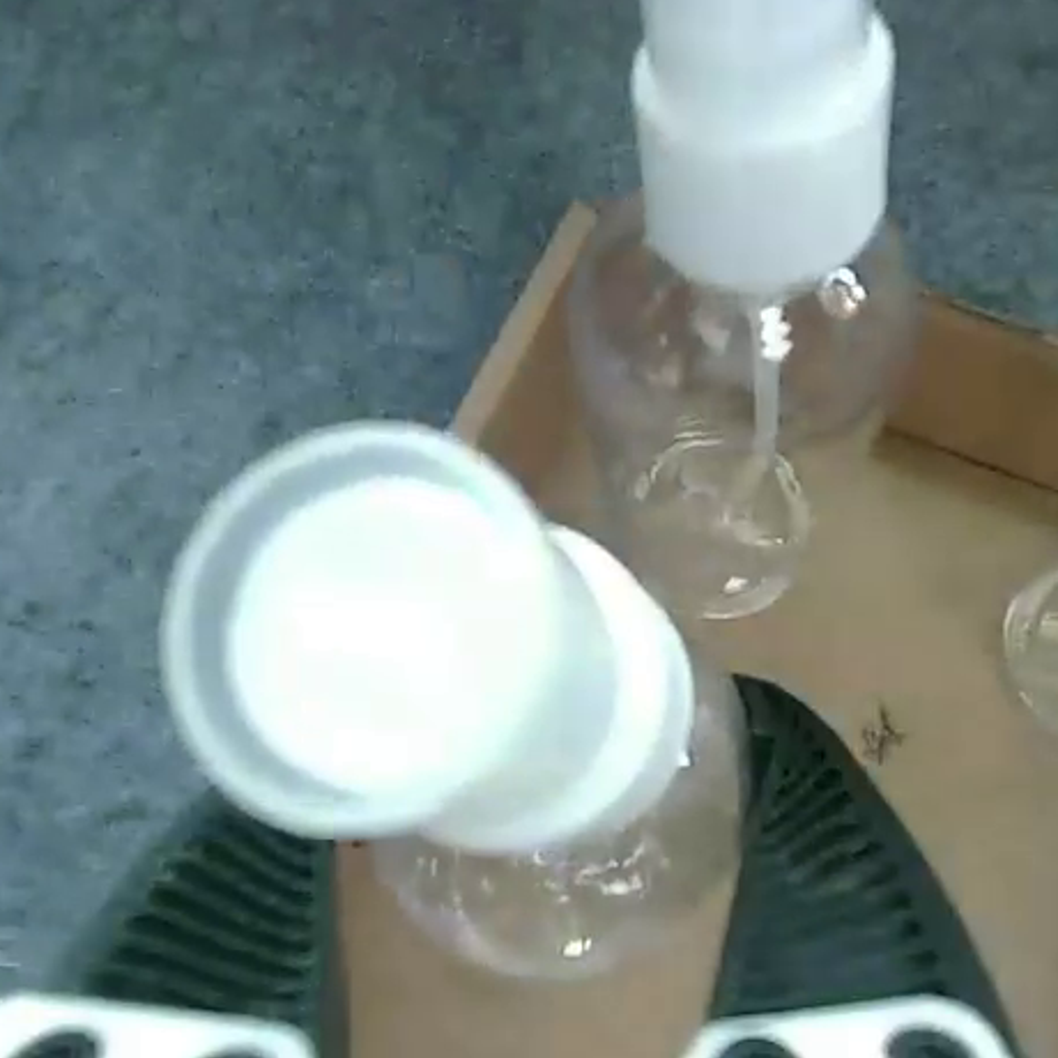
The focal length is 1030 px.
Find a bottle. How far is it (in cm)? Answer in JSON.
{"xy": [741, 300], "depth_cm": 10.4}
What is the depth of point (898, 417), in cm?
19.6
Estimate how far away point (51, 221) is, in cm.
23.9
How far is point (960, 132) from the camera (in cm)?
22.4
